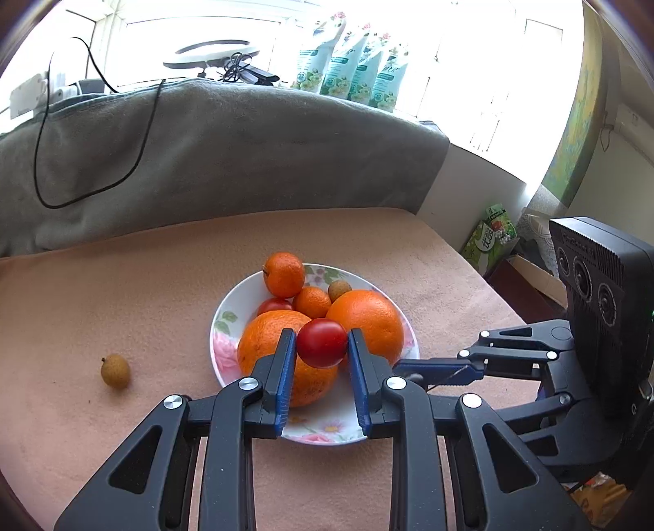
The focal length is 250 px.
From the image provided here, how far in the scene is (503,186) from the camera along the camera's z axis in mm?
625

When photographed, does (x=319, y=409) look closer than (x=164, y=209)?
Yes

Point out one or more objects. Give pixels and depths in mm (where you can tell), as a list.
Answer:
- grey blanket (228, 155): 251 mm
- sill (283, 86)
- peach cloth (102, 293)
- flowered plate (216, 327): 185 mm
- red cherry tomato (321, 343): 109 mm

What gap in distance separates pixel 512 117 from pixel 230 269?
2227 millimetres

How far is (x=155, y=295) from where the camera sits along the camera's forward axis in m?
0.217

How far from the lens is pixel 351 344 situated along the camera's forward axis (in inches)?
4.21

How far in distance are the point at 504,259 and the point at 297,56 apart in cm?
81.5

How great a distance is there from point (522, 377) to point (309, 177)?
337 mm

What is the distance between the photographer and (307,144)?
29.8 cm

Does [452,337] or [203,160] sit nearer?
[203,160]

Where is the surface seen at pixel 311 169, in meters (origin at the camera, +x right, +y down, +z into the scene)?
(-0.015, -0.141, 0.330)

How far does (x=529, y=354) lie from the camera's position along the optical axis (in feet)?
0.356

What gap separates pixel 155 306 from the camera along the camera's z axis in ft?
0.684

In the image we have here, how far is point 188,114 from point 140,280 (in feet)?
0.620

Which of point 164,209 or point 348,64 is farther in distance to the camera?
point 348,64

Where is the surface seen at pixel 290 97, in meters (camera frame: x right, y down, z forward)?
(-0.039, -0.208, 0.249)

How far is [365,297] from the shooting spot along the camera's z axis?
0.199m

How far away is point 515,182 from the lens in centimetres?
64.7
